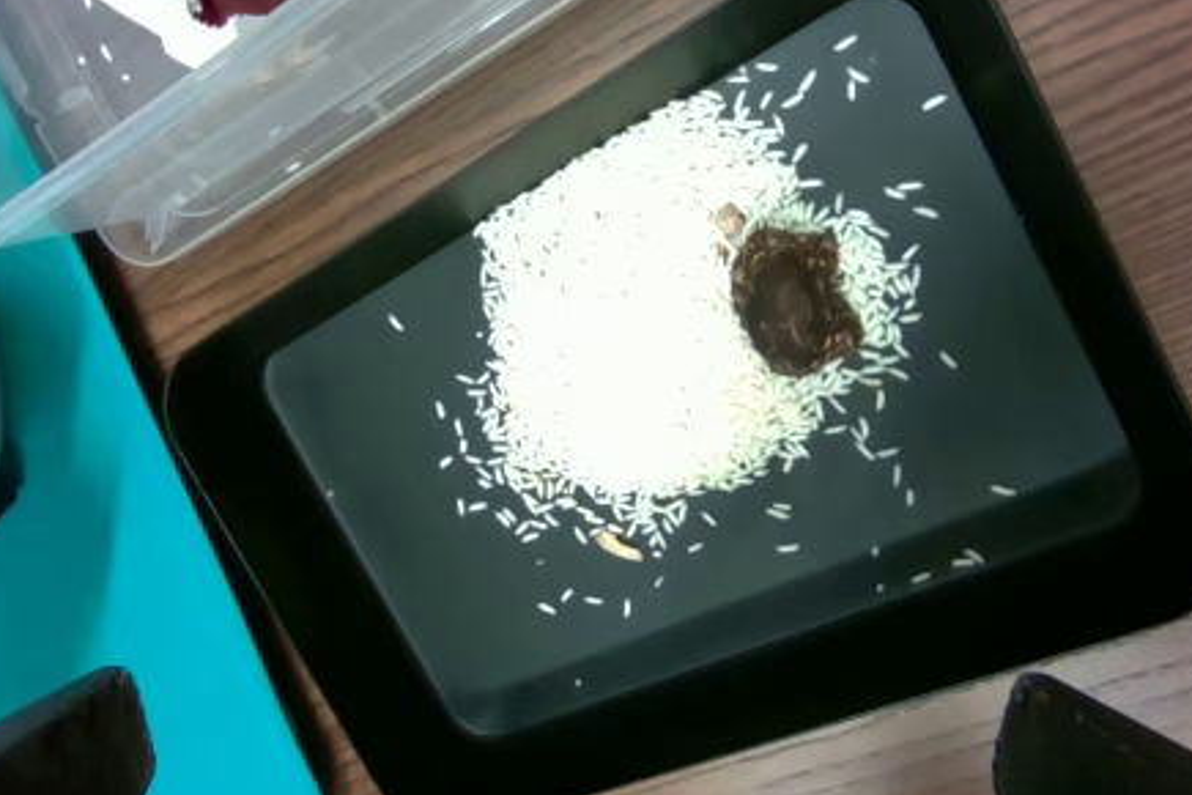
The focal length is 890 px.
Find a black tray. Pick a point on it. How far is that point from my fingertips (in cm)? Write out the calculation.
Where the fingertips would meet: at (565, 721), depth ≈ 9.5 cm
Black tray: at (511, 708), depth ≈ 33.1 cm
Forward = object depth - fingertip depth = 33.1 - 9.5 = 23.6 cm
Right of the fingertips ≈ -2.1 cm
Down from the fingertips ≈ 8.2 cm
Total distance = √(forward² + right² + down²) = √(23.6² + (-2.1)² + 8.2²) = 25.1 cm
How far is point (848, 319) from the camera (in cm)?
25.7
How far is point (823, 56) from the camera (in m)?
0.245
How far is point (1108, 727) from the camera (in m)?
0.078
